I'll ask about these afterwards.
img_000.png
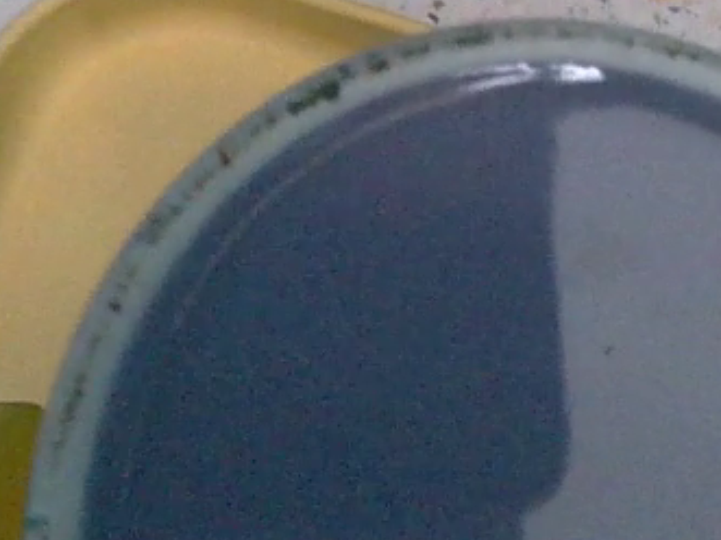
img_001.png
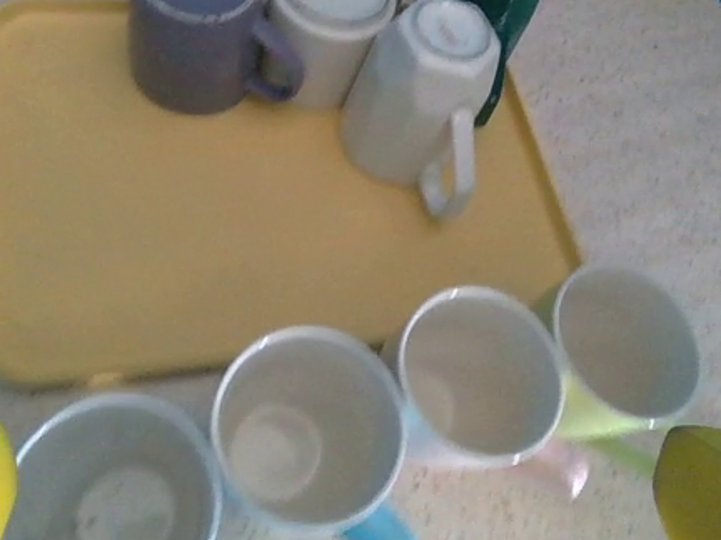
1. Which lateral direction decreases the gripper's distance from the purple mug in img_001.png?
left
